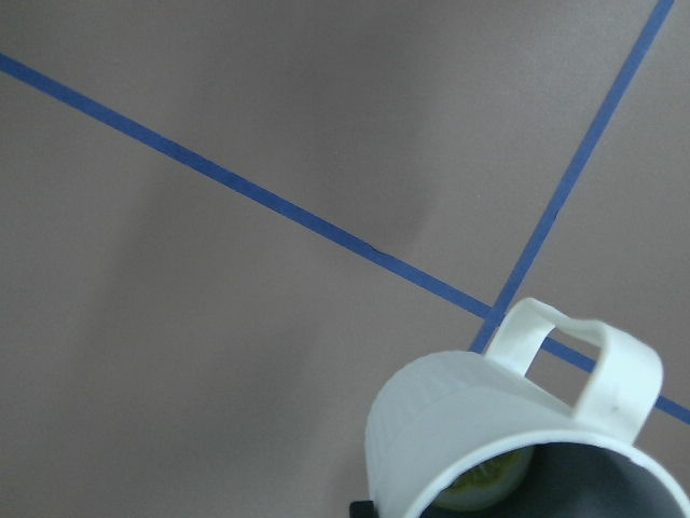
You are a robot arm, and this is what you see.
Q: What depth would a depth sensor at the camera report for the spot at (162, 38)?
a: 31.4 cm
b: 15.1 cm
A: a
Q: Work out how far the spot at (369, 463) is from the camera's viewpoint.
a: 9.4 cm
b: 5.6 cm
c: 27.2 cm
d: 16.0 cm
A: d
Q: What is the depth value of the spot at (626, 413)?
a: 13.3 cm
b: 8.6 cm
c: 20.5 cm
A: a
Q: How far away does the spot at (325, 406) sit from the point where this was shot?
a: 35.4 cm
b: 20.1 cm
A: a
